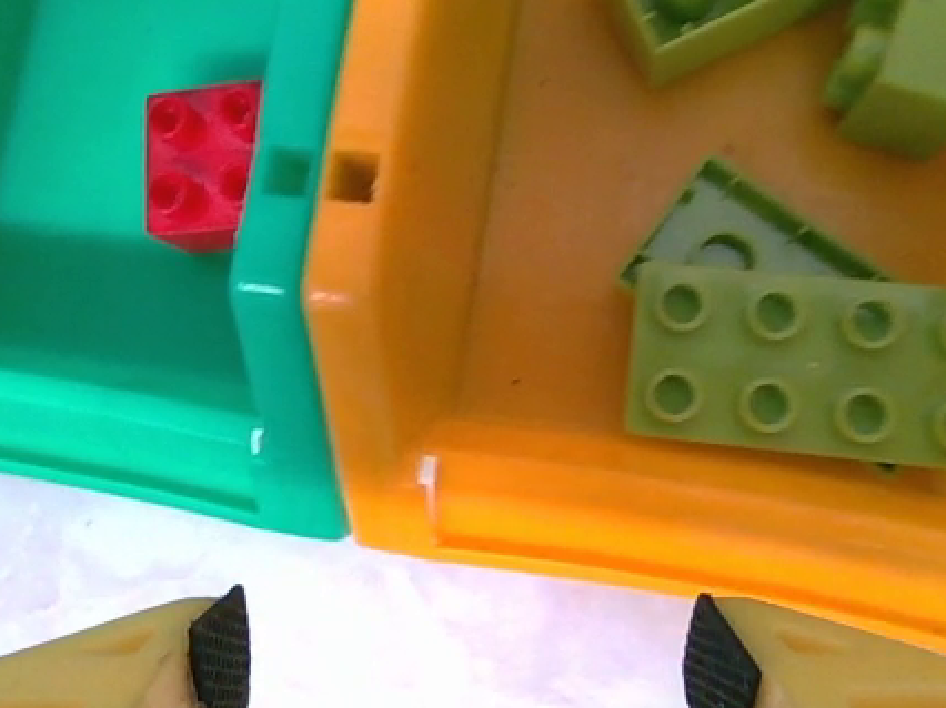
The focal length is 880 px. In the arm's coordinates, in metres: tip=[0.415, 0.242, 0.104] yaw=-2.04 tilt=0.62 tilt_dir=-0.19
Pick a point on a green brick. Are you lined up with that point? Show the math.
Green brick: pixel (862, 369)
Going straight down, the gripper lands at: (528, 566)
Offset right in the image ≈ 0.057 m
Offset up in the image ≈ 0.033 m
Image right, in the arm's axes = (cos(yaw), sin(yaw)) = (cos(-2.04), sin(-2.04)) = (-0.452, -0.892)
Image up, in the arm's axes = (-sin(yaw), cos(yaw)) = (0.892, -0.452)
Move = offset right × image right + offset up × image up = 0.057 × (-0.452, -0.892) + 0.033 × (0.892, -0.452) = (0.004, -0.066) m
New position = tip + move = (0.415, 0.242) + (0.004, -0.066) = (0.419, 0.176) m
Distance to move = √(0.004² + (-0.066)²) = 0.066 m
Lined up (within 0.02 m)? 0.066 ≥ 0.02, so no
